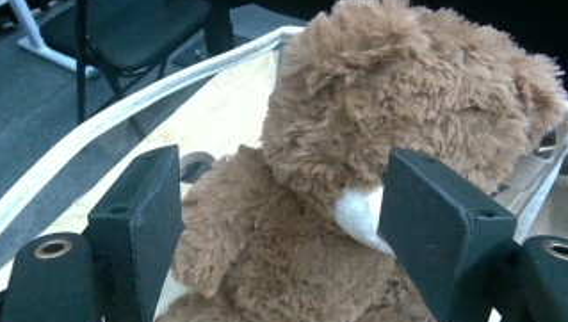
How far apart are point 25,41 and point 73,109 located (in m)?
0.559

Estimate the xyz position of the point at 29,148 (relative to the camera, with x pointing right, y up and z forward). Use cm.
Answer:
(-88.0, 4.3, 125.4)

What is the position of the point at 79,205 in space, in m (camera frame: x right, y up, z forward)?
(-0.223, -0.049, 0.401)

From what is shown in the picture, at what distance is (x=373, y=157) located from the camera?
17.7 cm

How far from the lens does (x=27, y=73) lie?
152.9 centimetres

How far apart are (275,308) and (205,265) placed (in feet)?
0.172

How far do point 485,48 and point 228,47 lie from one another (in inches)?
56.22

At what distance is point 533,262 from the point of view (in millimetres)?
67

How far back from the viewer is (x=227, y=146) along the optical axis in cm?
46.4

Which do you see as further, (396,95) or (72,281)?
(396,95)

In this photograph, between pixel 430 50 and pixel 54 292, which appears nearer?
pixel 54 292

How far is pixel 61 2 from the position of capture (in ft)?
6.275

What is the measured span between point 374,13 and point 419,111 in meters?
0.046

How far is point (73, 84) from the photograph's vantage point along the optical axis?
4.874ft

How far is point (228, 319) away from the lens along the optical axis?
0.891 feet

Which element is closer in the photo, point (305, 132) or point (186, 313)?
point (305, 132)

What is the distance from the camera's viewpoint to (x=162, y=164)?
0.090 meters

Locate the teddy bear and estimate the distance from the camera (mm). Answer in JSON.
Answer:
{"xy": [369, 171], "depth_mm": 179}
